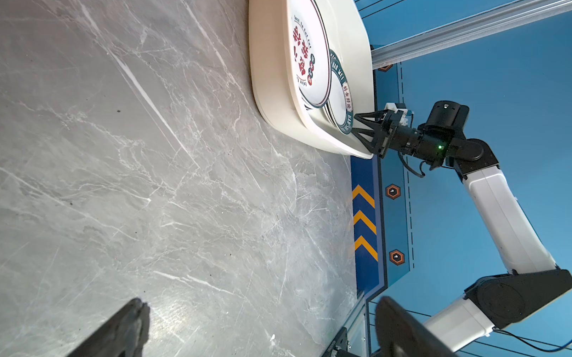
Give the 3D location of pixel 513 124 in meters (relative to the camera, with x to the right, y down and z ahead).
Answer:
(0.578, -0.131, 0.677)

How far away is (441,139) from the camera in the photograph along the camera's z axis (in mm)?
560

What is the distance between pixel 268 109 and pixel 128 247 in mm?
246

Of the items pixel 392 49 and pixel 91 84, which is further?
pixel 392 49

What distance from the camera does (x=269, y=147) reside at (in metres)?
0.405

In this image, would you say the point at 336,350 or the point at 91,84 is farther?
the point at 336,350

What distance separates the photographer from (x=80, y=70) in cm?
17.8

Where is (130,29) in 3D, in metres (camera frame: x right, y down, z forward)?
(-0.150, -0.134, 0.213)

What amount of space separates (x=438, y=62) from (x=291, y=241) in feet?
2.228

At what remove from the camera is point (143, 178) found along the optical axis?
21.9 centimetres

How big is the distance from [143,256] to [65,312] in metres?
0.065

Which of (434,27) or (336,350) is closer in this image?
(336,350)

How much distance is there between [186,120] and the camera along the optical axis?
0.868 feet

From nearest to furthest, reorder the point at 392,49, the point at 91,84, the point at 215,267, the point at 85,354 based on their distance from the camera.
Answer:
the point at 85,354 → the point at 91,84 → the point at 215,267 → the point at 392,49

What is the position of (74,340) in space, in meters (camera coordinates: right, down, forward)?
(-0.163, 0.118, 0.169)

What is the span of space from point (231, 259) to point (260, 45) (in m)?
0.281

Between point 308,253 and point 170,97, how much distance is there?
391mm

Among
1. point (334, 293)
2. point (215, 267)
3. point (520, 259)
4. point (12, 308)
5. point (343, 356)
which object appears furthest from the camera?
point (334, 293)

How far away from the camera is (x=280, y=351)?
0.407 metres

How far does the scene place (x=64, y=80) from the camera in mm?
168

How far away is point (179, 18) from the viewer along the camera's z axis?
10.30 inches

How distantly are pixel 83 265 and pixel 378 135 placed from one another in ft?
1.938

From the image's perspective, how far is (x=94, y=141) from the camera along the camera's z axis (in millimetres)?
184
